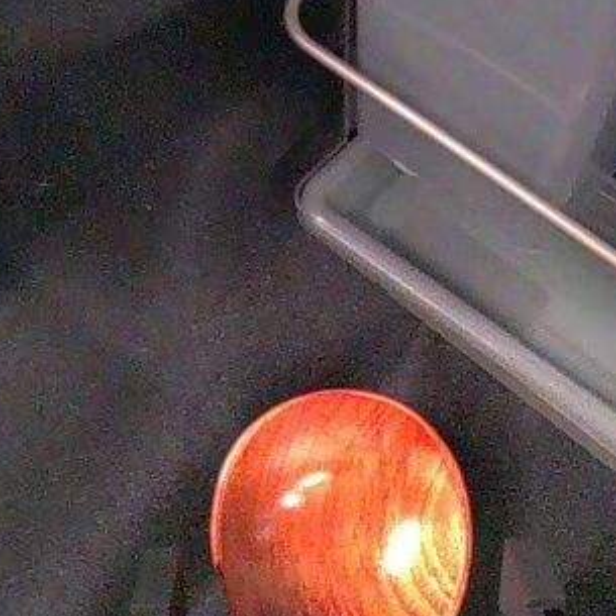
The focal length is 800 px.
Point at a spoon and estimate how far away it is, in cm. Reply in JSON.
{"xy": [342, 507], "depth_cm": 18.8}
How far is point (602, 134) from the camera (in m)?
0.152
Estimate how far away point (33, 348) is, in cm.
23.4
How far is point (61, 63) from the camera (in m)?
0.280
